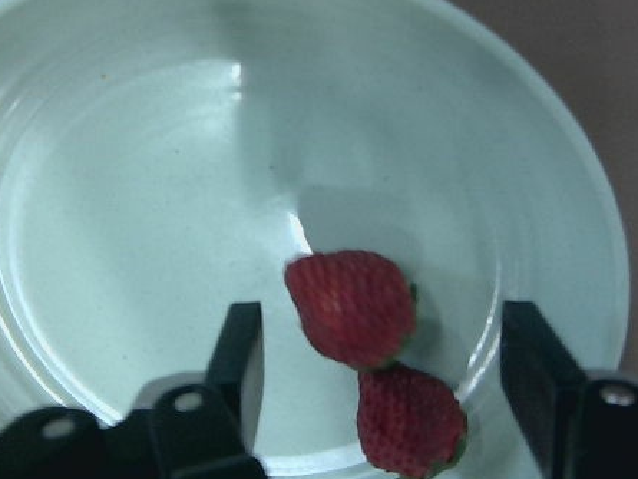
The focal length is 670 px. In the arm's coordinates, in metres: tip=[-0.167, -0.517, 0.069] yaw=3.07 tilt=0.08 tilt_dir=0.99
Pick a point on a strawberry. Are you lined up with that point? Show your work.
Strawberry: at (354, 300)
Where the gripper would land: (382, 268)
Error right in the image ≈ -0.007 m
Error up in the image ≈ -0.008 m
Image right, in the arm's axes = (cos(yaw), sin(yaw)) = (cos(3.07), sin(3.07)) = (-0.997, 0.072)
Image up, in the arm's axes = (-sin(yaw), cos(yaw)) = (-0.072, -0.997)
Move = error right * image right + error up * image up = -0.007 * (-0.997, 0.072) + (-0.008) * (-0.072, -0.997) = (0.008, 0.007) m
Target = tip + move = (-0.167, -0.517) + (0.008, 0.007) = (-0.159, -0.510) m
Length of the move = sqrt(0.008^2 + 0.007^2) = 0.011 m
Lined up (within 0.02 m)? 0.011 < 0.02, so yes
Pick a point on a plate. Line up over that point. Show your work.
Plate: at (169, 119)
Where the gripper would land: (382, 268)
Error right in the image ≈ -0.061 m
Error up in the image ≈ 0.044 m
Image right, in the arm's axes = (cos(yaw), sin(yaw)) = (cos(3.07), sin(3.07)) = (-0.997, 0.072)
Image up, in the arm's axes = (-sin(yaw), cos(yaw)) = (-0.072, -0.997)
Move = error right * image right + error up * image up = -0.061 * (-0.997, 0.072) + 0.044 * (-0.072, -0.997) = (0.058, -0.048) m
Target = tip + move = (-0.167, -0.517) + (0.058, -0.048) = (-0.109, -0.565) m
Length of the move = sqrt(0.058^2 + (-0.048)^2) = 0.075 m
Lined up to begin with (within 0.02 m)? 0.075 >= 0.02, so no
